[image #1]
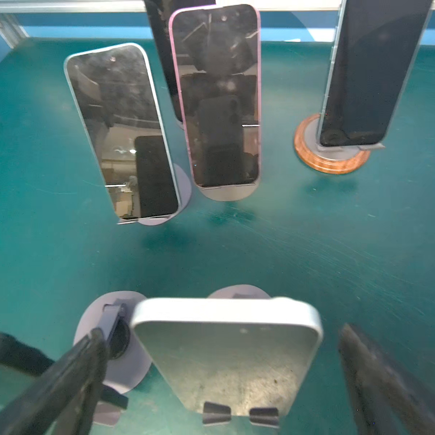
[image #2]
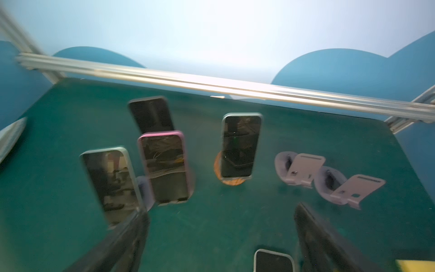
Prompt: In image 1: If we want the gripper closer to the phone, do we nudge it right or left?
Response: right

